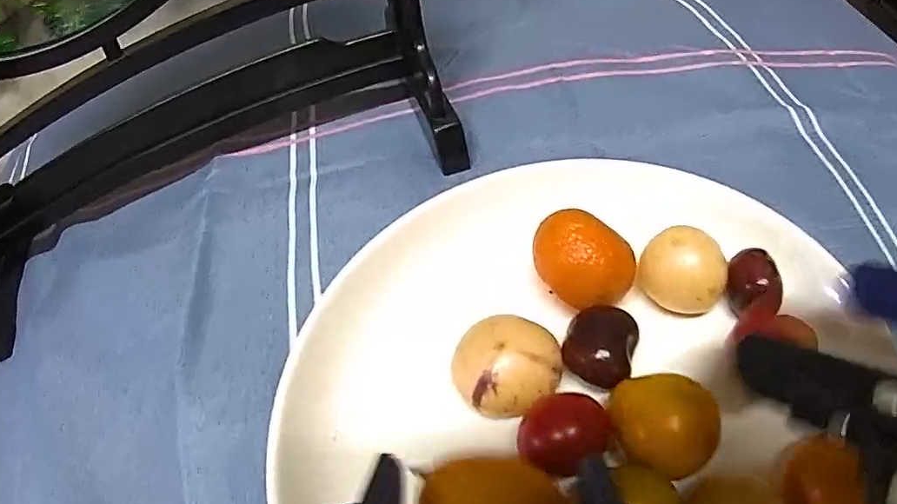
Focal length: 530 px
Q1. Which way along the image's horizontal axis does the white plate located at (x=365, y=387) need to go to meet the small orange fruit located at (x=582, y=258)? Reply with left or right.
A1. right

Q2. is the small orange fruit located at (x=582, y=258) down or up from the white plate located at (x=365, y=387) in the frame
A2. up

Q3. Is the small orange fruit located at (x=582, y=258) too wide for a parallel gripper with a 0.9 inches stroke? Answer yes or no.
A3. yes

